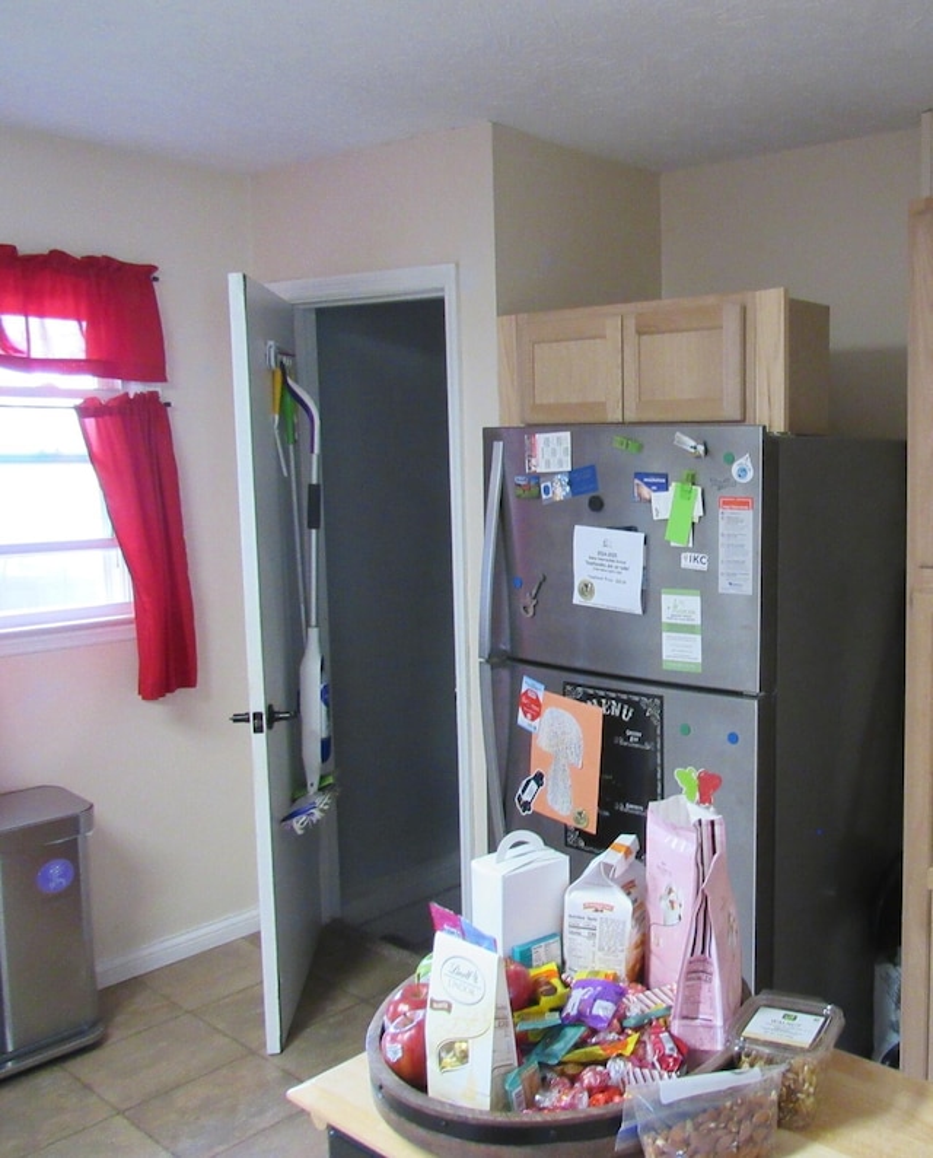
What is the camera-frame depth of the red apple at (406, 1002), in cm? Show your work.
Edges: (384, 1026), (428, 983)
Real size parallel to the image plane ~ 7.6 cm
Size in the image = sqrt((428 - 384)**2 + (1026 - 983)**2) = 62 px
Focal length ~ 1110 px
Distance from the camera = focal length * real size / size in the image = 1110 * 7.6 / 62 = 136.1 cm
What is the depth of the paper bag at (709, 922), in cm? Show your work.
Edges: (723, 831), (694, 1052)
Real size parallel to the image plane ~ 27.0 cm
Size in the image = sqrt((723 - 694)**2 + (1052 - 831)**2) = 223 px
Distance from the camera = focal length * real size / size in the image = 1110 * 27.0 / 223 = 134.4 cm
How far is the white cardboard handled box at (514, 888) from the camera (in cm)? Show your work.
Edges: (511, 832), (510, 957)
Real size parallel to the image plane ~ 16.3 cm
Size in the image = sqrt((511 - 510)**2 + (957 - 832)**2) = 125 px
Distance from the camera = focal length * real size / size in the image = 1110 * 16.3 / 125 = 144.7 cm
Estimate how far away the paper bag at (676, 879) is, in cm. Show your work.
Edges: (675, 794), (669, 987)
Real size parallel to the image plane ~ 24.2 cm
Size in the image = sqrt((675 - 669)**2 + (987 - 794)**2) = 193 px
Distance from the camera = focal length * real size / size in the image = 1110 * 24.2 / 193 = 139.2 cm
